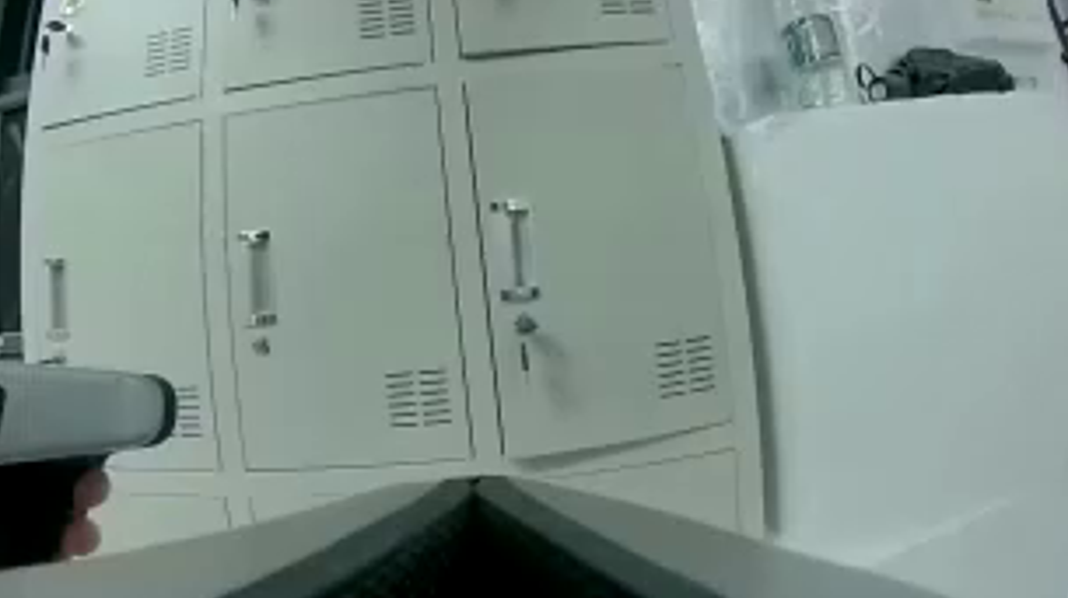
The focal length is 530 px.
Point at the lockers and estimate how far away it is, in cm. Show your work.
Pixel: (355, 159)
Opposite edges: (326, 102), (357, 461)
Size in pixels = sqrt((357 - 326)^2 + (461 - 102)^2) = 360 px
Physical size ≈ 40.8 cm
Depth = focal length * physical size / size in pixels = 530 * 40.8 / 360 = 60.1 cm
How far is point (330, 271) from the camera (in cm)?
56.8
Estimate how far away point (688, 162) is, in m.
0.580
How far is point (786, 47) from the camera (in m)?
0.608
